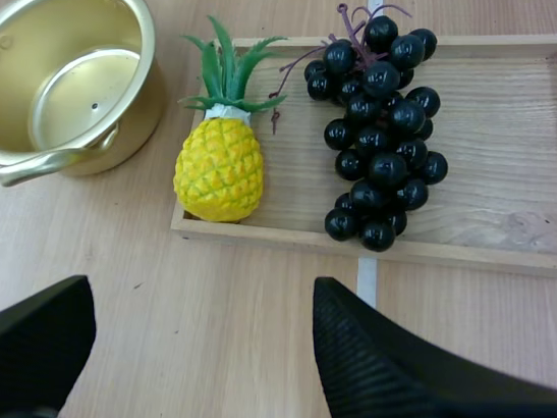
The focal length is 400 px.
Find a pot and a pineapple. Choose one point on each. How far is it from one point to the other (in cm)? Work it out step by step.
Pot: pixel (57, 90), depth ≈ 36.6 cm
Pineapple: pixel (218, 176), depth ≈ 23.2 cm
Offset in the image plane ≈ 18.1 cm
Depth offset = 36.6 - 23.2 = 13.4 cm
Total distance = sqrt(offset in the image plane^2 + depth offset^2) = sqrt(18.1^2 + 13.4^2) = 22.5 cm
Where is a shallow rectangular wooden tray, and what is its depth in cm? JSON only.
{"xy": [496, 215], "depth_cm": 24.7}
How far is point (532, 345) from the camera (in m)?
0.227
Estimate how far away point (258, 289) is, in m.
0.270
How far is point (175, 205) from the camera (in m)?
0.278
